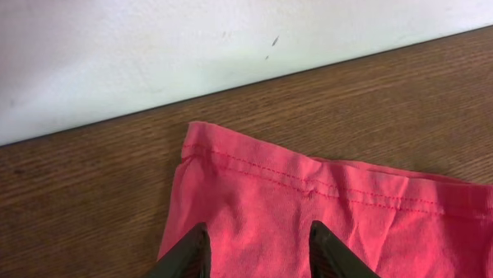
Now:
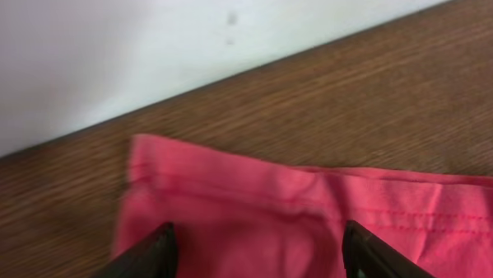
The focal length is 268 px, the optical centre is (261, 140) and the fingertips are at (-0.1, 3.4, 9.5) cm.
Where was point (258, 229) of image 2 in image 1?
[282, 199]
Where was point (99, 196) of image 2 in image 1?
[153, 167]
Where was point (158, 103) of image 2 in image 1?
[199, 97]
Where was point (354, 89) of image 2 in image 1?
[351, 102]
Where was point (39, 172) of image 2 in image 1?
[100, 145]
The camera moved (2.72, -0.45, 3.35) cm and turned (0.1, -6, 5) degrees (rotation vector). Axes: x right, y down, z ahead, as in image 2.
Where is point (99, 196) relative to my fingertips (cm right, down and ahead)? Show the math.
Same point in image 1: (153, 167)
Lens distortion: small
Without the rotation = (153, 167) rotated by (-0.1, 6, -5) degrees = (187, 174)
Parallax in x = 187 - 99 = 88 px
Pixels from centre = 187 - 261 = -74 px
Depth = (focal length · move right - pixels from centre · move ahead) / parallax = (268 · 2.72 - (-74) · 3.35) / 88 = (728.96 - (-247.9)) / 88 = 976.86 / 88 = 11.1 cm
Right of the camera = (x - centre x) · depth / focal length = (99 - 261) · 11.1 / 268 = -6.7 cm
Down from the camera = (y - centre y) · depth / focal length = (196 - 140) · 11.1 / 268 = 2.3 cm
Offset = (right, down, depth) - fingertips = (-6.7, 2.3, 11.1) - (-0.1, 3.4, 9.5) = (-6.6, -1.1, 1.6) cm
Between the fingers? no
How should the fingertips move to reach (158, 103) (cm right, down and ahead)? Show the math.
Same point in image 1: (199, 97)
Lens distortion: small
Without the rotation = (199, 97) rotated by (-0.1, 6, -5) degrees = (225, 103)
Parallax in x = 225 - 158 = 67 px
Pixels from centre = 225 - 261 = -36 px
Depth = (focal length · move right - pixels from centre · move ahead) / parallax = (268 · 2.72 - (-36) · 3.35) / 67 = (728.96 - (-120.6)) / 67 = 849.56 / 67 = 12.7 cm
Right of the camera = (x - centre x) · depth / focal length = (158 - 261) · 12.7 / 268 = -4.9 cm
Down from the camera = (y - centre y) · depth / focal length = (103 - 140) · 12.7 / 268 = -1.8 cm
Offset = (right, down, depth) - fingertips = (-4.9, -1.8, 12.7) - (-0.1, 3.4, 9.5) = (-4.8, -5.2, 3.2) cm
Between the fingers? no
